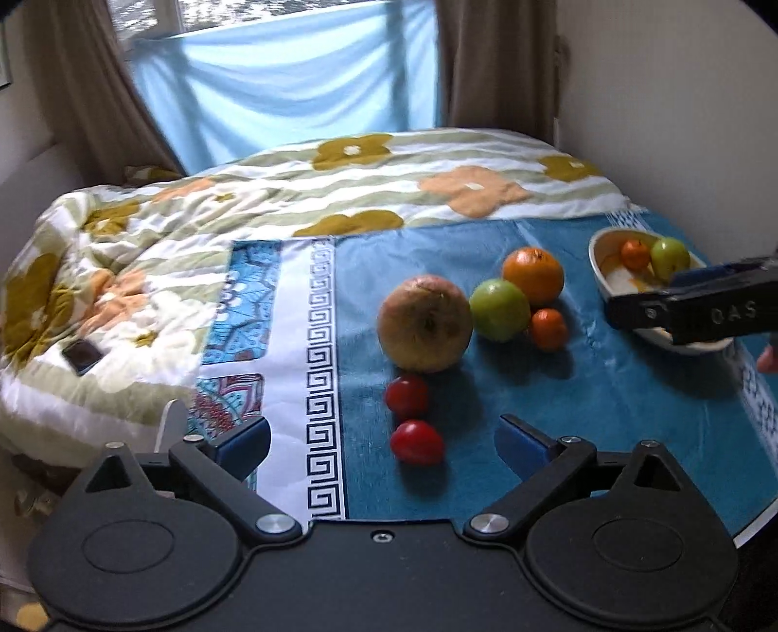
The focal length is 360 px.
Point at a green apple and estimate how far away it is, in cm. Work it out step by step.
Location: (498, 304)
Edge pixels: (495, 279), (505, 341)
Span in the image = √((505 - 495)² + (341 - 279)²) = 63 px
True span ≈ 5.2 cm
Distance from the camera = focal length · true span / span in the image = 360 · 5.2 / 63 = 29.7 cm
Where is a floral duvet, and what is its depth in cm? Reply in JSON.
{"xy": [125, 271], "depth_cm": 80.2}
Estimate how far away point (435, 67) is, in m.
1.270
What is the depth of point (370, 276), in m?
0.379
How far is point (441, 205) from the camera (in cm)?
83.6
